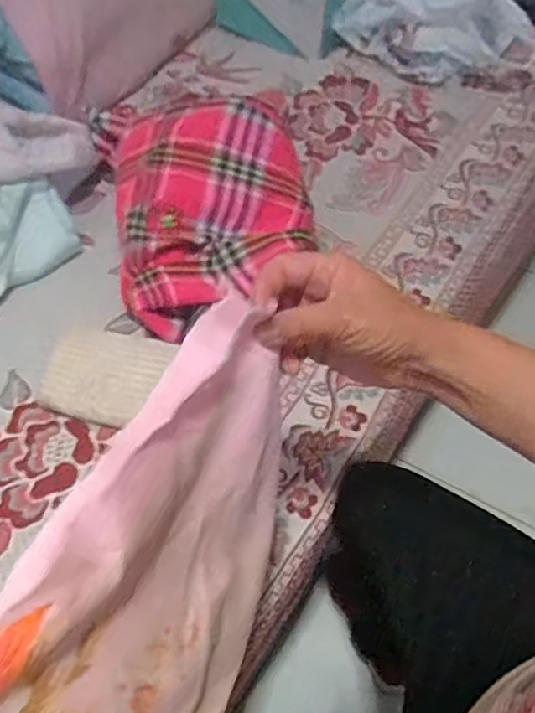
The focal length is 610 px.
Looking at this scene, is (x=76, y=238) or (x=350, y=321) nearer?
(x=350, y=321)

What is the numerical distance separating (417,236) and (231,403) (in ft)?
1.926

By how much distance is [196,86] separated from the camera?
112.3 cm

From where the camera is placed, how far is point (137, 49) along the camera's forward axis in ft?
3.949

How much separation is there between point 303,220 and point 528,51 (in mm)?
481

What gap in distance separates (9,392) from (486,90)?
87.1 cm

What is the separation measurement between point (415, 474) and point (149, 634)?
1.210ft

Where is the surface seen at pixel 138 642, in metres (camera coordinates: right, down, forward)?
(-0.092, 0.205, 0.407)

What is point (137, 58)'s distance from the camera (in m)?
1.219

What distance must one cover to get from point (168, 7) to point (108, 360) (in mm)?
746

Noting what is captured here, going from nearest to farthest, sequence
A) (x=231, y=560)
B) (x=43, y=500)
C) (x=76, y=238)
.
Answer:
(x=231, y=560), (x=43, y=500), (x=76, y=238)

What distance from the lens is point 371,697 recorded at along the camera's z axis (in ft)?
3.159

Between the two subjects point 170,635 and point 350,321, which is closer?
point 350,321

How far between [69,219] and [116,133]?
15.6 cm

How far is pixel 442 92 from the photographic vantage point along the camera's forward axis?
3.531 ft

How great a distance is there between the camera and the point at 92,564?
340 millimetres

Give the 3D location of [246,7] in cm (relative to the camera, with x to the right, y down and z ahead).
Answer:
(-3.6, -58.1, 115.5)

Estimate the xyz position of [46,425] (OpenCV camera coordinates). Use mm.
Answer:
(-264, 85, 720)

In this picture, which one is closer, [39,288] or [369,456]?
[369,456]

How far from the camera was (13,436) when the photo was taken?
710mm

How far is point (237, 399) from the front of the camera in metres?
0.413

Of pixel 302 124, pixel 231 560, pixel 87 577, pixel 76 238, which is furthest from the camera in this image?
pixel 302 124

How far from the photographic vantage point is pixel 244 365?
40.4 centimetres
